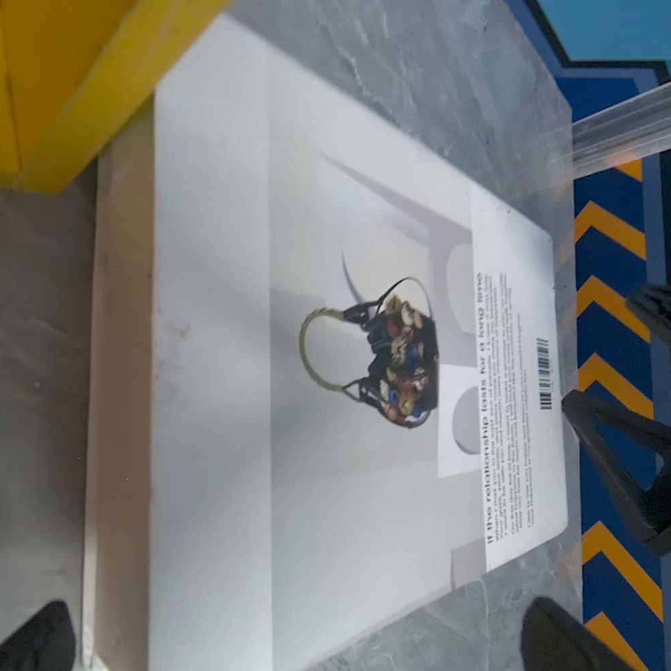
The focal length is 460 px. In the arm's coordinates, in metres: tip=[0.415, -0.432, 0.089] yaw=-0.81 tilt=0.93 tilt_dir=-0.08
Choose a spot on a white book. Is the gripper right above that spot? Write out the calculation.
White book: at (300, 497)
Where the gripper would land: (229, 599)
Gap right in the picture ≈ 0.024 m
Gap up in the picture ≈ 0.020 m
Picture right, in the arm's axes = (cos(yaw), sin(yaw)) = (cos(-0.81), sin(-0.81)) = (0.689, -0.724)
Picture up, in the arm's axes = (-sin(yaw), cos(yaw)) = (0.724, 0.689)
Move = gap right · picture right + gap up · picture up = 0.024 · (0.689, -0.724) + 0.020 · (0.724, 0.689) = (0.031, -0.004) m
Target = tip + move = (0.415, -0.432) + (0.031, -0.004) = (0.446, -0.436) m
Length of the move = √(0.031² + (-0.004)²) = 0.031 m
Lined up (within 0.02 m)? 0.031 ≥ 0.02, so no
